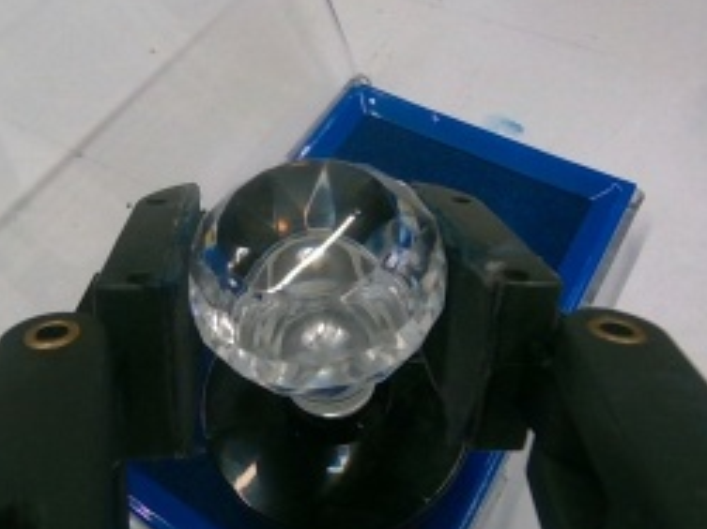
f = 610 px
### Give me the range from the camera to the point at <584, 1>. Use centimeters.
23.4

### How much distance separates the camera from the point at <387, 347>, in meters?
0.085

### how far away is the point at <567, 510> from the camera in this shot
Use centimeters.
7.4

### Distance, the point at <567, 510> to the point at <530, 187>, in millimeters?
108

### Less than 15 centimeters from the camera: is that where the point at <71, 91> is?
no

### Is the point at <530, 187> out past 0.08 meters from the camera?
yes

